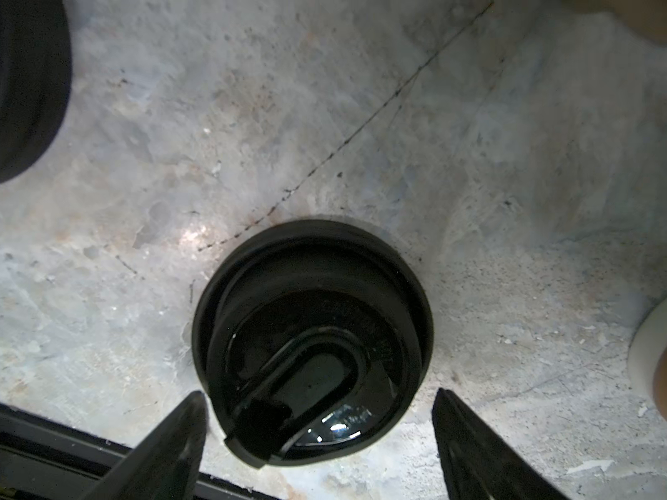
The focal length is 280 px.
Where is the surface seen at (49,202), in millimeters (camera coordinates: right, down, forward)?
(-94, -15, 88)

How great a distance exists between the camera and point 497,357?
122 millimetres

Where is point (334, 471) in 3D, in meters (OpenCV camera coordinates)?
(0.000, 0.098, 0.134)

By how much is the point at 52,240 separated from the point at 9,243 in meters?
0.014

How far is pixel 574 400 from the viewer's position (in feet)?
0.436

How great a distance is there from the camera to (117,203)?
9.0cm

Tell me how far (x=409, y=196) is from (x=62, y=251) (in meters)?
0.122

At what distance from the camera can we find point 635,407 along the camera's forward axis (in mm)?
137

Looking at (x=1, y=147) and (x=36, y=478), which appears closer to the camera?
(x=1, y=147)

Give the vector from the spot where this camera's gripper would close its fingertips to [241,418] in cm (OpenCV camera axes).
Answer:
(-2.4, 0.1, -0.6)

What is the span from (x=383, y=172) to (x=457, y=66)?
3.6 cm

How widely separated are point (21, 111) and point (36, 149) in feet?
0.049

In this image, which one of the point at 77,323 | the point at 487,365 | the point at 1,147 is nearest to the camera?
the point at 1,147

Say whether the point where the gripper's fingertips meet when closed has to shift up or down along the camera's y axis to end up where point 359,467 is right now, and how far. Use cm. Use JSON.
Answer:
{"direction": "down", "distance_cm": 4.7}

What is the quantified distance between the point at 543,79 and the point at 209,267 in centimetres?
12.4

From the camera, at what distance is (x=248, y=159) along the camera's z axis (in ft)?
0.296

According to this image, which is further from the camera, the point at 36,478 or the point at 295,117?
the point at 36,478

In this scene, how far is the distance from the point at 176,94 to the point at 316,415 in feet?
0.342

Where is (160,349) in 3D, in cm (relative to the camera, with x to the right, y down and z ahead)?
(-6.8, 3.7, 10.8)

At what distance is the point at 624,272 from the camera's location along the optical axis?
0.377 feet

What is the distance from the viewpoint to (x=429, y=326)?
0.107m

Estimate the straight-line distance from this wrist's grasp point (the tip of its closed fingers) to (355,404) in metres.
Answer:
0.013

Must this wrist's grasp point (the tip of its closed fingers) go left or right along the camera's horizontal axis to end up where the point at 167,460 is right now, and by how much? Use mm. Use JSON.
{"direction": "left", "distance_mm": 33}

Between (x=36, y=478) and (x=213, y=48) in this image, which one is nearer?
(x=213, y=48)

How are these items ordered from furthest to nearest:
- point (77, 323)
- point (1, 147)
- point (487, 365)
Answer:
point (487, 365) > point (77, 323) > point (1, 147)

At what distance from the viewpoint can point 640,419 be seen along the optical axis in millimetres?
140

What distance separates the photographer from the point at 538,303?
11.6cm
